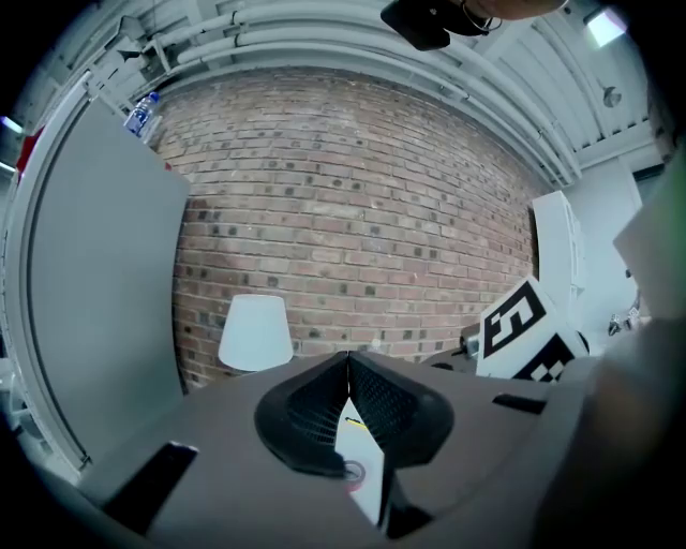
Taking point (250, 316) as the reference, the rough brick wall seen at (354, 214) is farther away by 24 centimeters.
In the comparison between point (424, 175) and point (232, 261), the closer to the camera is point (232, 261).
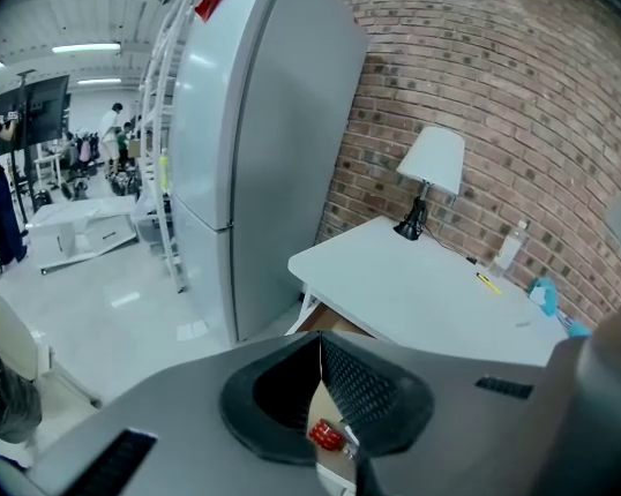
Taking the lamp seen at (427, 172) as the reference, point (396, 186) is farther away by 26 centimeters.
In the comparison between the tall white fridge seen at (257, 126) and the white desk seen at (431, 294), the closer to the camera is the white desk.
